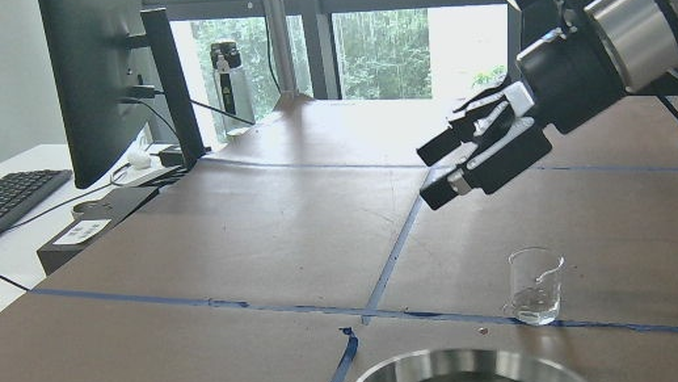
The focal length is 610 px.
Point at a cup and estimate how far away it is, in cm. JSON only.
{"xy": [534, 306], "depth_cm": 58.0}
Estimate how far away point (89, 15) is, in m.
0.860
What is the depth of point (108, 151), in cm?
92.3
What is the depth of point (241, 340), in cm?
58.6
